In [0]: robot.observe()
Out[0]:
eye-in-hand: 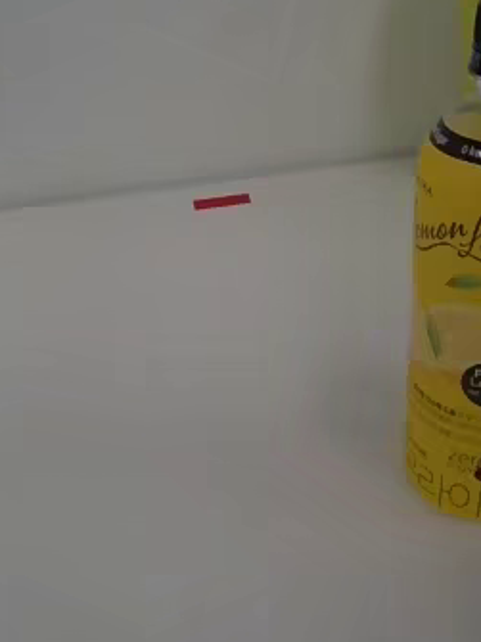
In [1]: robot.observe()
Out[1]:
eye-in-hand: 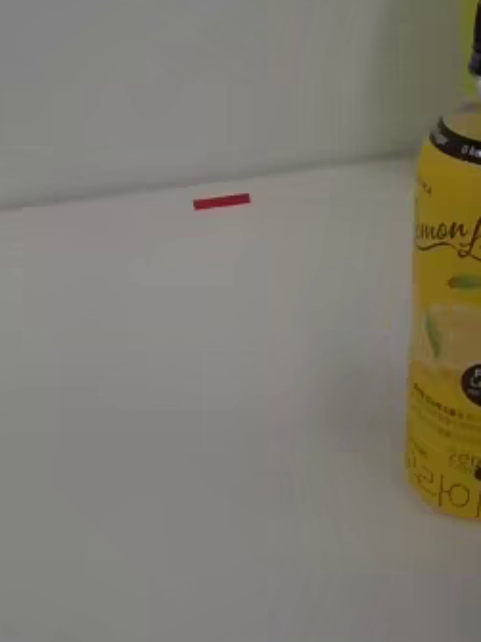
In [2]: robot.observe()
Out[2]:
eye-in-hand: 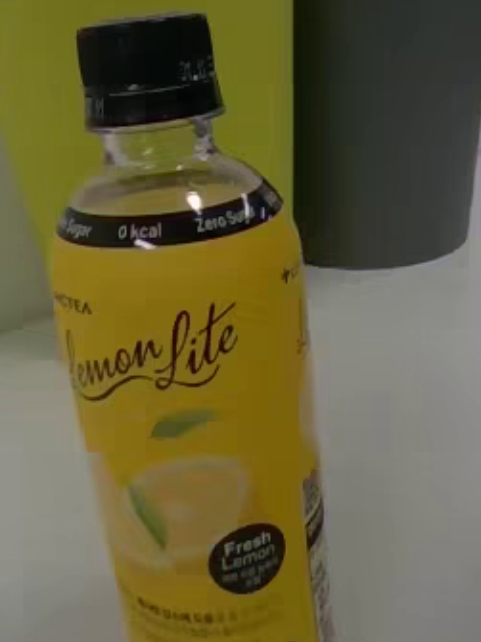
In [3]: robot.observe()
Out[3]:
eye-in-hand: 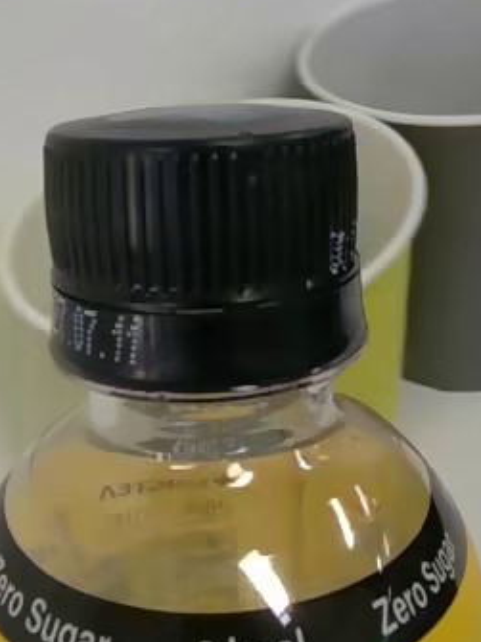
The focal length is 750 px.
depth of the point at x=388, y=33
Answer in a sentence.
The point at x=388, y=33 appears at a camera distance of 53.2 cm.
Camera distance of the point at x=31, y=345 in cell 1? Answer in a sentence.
The point at x=31, y=345 in cell 1 lies at roughly 48.6 cm from the camera.
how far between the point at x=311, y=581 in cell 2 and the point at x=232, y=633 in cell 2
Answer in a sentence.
The point at x=232, y=633 in cell 2 lies at a distance from the point at x=311, y=581 in cell 2 of about 2.6 cm.
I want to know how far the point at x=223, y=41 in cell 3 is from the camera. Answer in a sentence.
From the lens, the point at x=223, y=41 in cell 3 is about 45.5 cm away.
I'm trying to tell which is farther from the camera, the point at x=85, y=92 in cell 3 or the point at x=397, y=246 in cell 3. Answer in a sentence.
Of the point at x=85, y=92 in cell 3 and the point at x=397, y=246 in cell 3, the one farther from the camera is the point at x=85, y=92 in cell 3.
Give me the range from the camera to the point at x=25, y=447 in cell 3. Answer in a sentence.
The camera sees the point at x=25, y=447 in cell 3 at a depth of 48.6 cm.
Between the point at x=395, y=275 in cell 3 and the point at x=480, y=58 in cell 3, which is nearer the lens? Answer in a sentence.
Of the point at x=480, y=58 in cell 3 and the point at x=395, y=275 in cell 3, nearest the camera position is the point at x=395, y=275 in cell 3.
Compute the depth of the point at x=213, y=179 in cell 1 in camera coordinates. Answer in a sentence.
The point at x=213, y=179 in cell 1 sits 65.0 cm from the camera.
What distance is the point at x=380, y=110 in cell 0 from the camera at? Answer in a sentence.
The photo places the point at x=380, y=110 in cell 0 at a depth of 62.4 cm.
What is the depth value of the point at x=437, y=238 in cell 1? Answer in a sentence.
Relative to the camera, the point at x=437, y=238 in cell 1 sits at a depth of 26.0 cm.
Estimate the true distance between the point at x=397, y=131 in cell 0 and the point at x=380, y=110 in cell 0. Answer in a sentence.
The vector from the point at x=397, y=131 in cell 0 to the point at x=380, y=110 in cell 0 has a length of 2.5 cm.
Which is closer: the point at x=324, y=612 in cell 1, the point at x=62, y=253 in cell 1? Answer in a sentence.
Comparing how far the point at x=324, y=612 in cell 1 and the point at x=62, y=253 in cell 1 are from the camera, the nearer is the point at x=324, y=612 in cell 1.
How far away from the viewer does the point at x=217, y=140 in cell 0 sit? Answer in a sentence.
The z-distance from the camera to the point at x=217, y=140 in cell 0 is 63.0 cm.
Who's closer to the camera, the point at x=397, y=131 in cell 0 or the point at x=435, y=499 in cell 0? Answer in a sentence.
Between the point at x=397, y=131 in cell 0 and the point at x=435, y=499 in cell 0, the one closer to the camera is the point at x=435, y=499 in cell 0.
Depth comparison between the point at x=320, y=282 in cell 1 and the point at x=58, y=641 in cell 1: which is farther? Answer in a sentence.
Between the point at x=320, y=282 in cell 1 and the point at x=58, y=641 in cell 1, the object deeper in the scene is the point at x=320, y=282 in cell 1.
